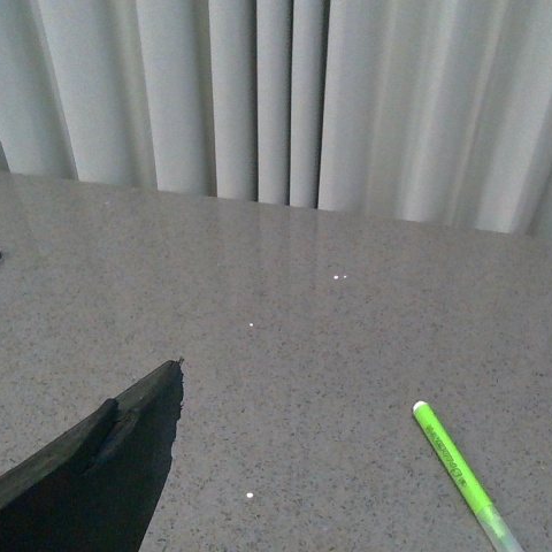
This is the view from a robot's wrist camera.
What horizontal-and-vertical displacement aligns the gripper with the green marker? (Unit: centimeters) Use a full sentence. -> Getting the TCP in line with the green marker takes 9.6 centimeters right and 21.8 centimeters down.
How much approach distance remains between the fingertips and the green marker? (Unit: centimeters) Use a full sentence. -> For the fingertips to be even with the green marker, the arm must advance 11.8 centimeters.
